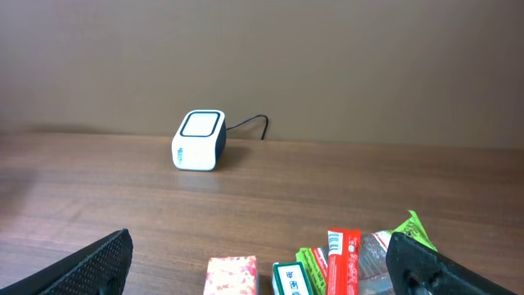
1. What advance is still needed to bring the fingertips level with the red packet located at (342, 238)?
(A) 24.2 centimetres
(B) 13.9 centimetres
B
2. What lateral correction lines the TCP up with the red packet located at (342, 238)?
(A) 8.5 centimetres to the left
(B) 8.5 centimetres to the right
B
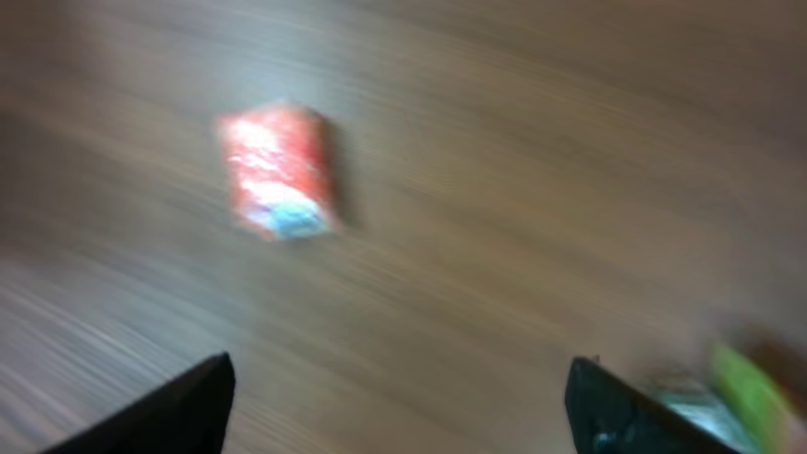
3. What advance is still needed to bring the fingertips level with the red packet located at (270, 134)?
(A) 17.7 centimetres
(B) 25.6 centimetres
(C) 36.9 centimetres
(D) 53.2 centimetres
A
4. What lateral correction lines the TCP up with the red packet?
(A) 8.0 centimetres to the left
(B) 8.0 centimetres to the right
A
